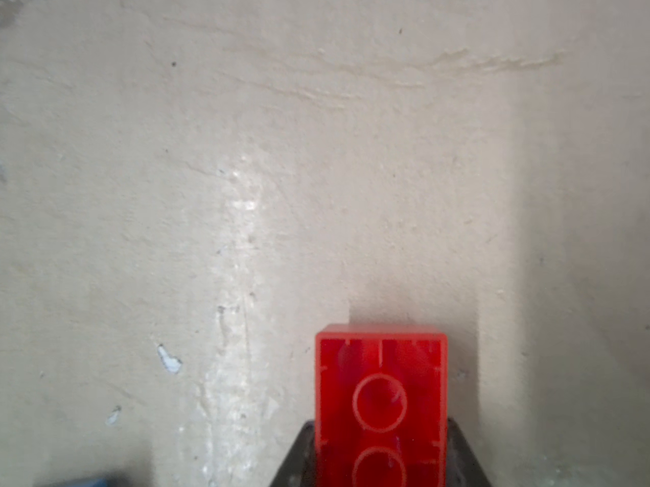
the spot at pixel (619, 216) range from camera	9.7 centimetres.
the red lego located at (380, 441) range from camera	8.0 centimetres.
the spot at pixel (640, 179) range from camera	9.7 centimetres.
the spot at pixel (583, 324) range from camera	9.6 centimetres.
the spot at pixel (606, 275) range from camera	9.6 centimetres.
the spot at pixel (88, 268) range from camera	13.0 centimetres.
